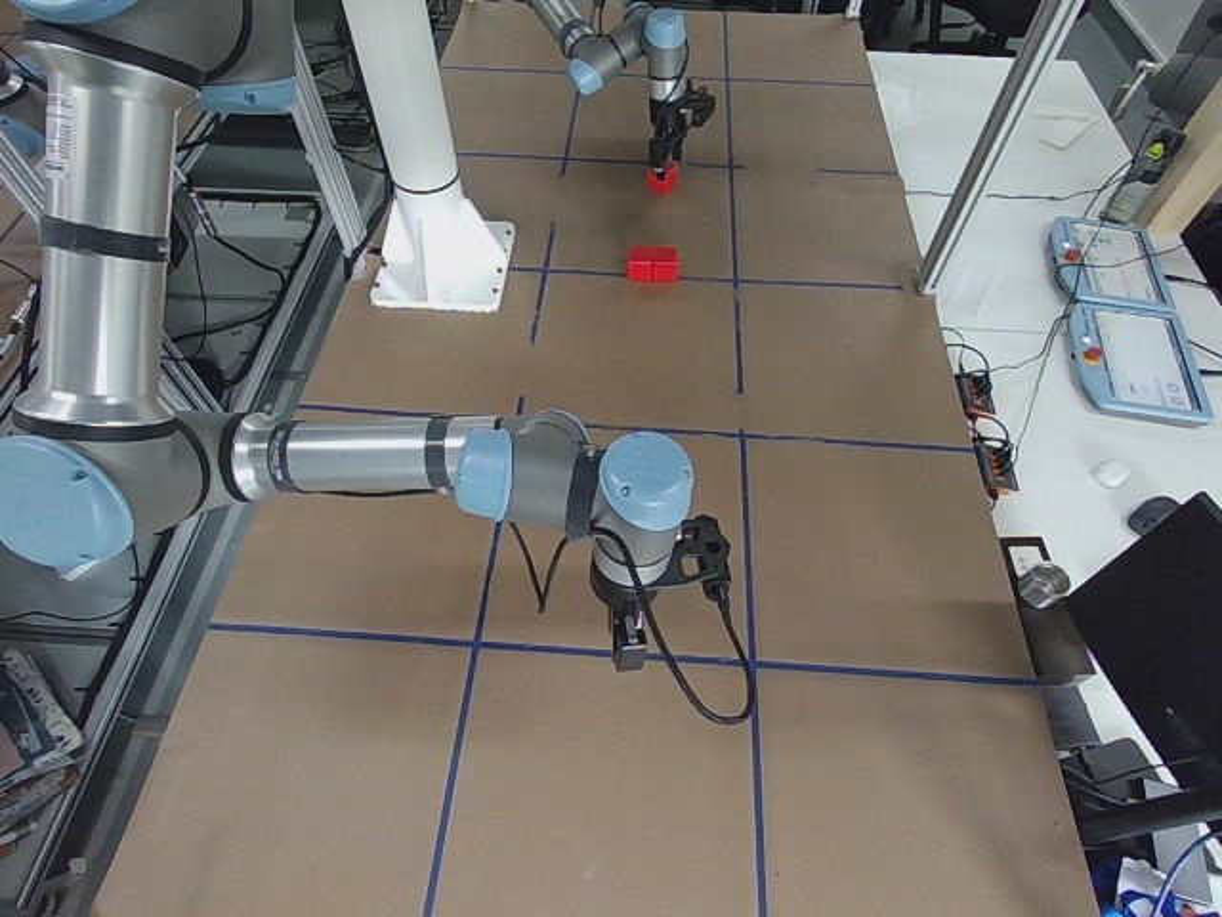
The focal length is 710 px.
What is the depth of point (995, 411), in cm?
137.9
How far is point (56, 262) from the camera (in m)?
0.556
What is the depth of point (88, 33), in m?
0.505
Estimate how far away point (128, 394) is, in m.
0.595
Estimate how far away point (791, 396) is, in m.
1.292
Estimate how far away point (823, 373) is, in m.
1.320
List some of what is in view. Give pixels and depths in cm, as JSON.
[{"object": "brown paper mat", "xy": [447, 719], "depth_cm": 96.5}, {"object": "metal cup", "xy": [1041, 587], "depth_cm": 108.5}, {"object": "black monitor", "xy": [1152, 618], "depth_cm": 85.7}, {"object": "aluminium frame post", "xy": [1049, 29], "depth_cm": 101.9}]
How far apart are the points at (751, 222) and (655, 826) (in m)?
1.222
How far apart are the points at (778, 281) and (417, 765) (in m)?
1.108
